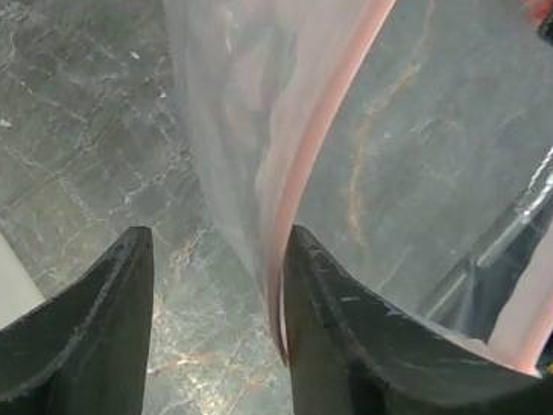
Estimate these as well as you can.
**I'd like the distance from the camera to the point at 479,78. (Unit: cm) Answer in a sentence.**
From where the picture was taken, the point at 479,78 is about 44.2 cm away.

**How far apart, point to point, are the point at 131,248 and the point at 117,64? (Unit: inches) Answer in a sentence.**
Taking depth into account, the point at 131,248 and the point at 117,64 are 8.3 in apart.

